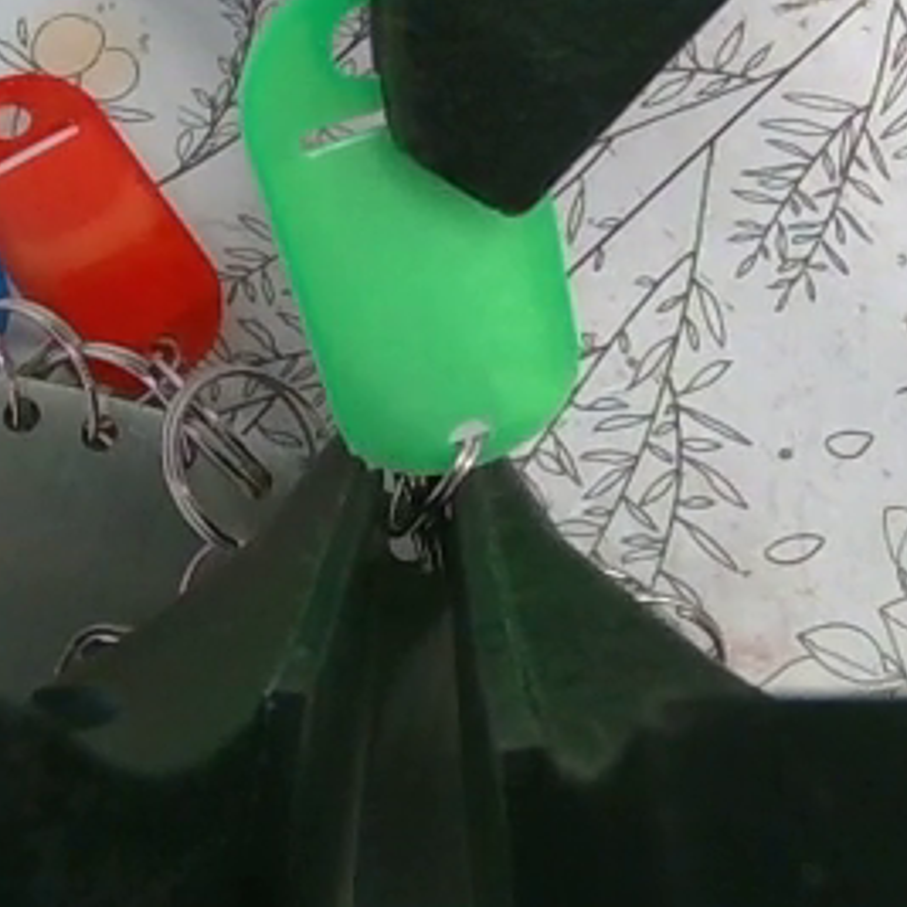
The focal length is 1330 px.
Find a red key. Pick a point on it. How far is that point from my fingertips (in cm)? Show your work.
Where the fingertips would meet: pixel (409, 461), depth: about 14.9 cm
Red key: pixel (83, 229), depth: about 16.8 cm
Ahead = object depth - fingertip depth = 16.8 - 14.9 = 1.9 cm
Right of the fingertips: about -4.2 cm
Down from the fingertips: about -2.7 cm
Total distance = sqrt(ahead^2 + right^2 + down^2) = sqrt(1.9^2 + (-4.2)^2 + (-2.7)^2) = 5.3 cm
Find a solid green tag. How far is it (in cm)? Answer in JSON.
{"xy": [429, 293], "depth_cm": 10.8}
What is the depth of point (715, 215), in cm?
17.8
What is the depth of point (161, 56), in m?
0.183
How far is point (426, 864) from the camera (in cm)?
14.8
